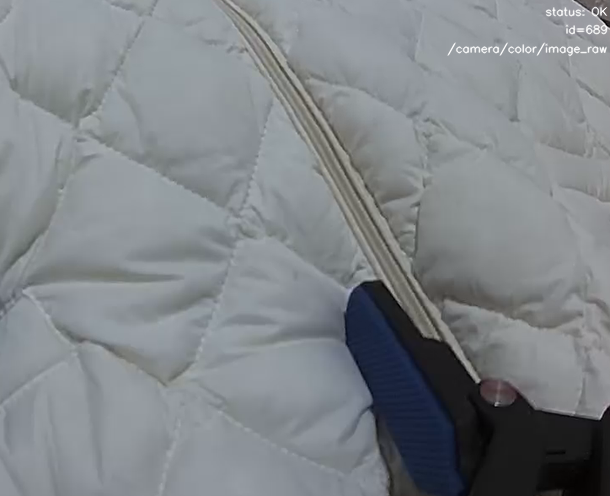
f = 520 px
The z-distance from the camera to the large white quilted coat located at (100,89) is 11.7 centimeters.
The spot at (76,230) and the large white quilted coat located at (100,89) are 4.0 centimeters apart.
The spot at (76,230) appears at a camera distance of 10.0 centimeters.
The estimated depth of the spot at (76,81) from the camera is 11.6 centimeters.
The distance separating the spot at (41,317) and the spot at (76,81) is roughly 6.1 centimeters.
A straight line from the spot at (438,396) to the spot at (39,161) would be 9.4 centimeters long.
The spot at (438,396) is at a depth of 8.3 centimeters.
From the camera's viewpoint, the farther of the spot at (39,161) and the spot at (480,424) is the spot at (39,161).
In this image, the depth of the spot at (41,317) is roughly 9.1 centimeters.
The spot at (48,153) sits 10.6 centimeters from the camera.
